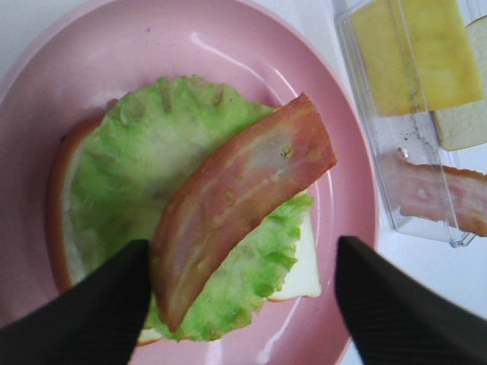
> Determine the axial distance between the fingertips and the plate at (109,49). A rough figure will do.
7 cm.
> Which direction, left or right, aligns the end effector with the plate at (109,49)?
Left.
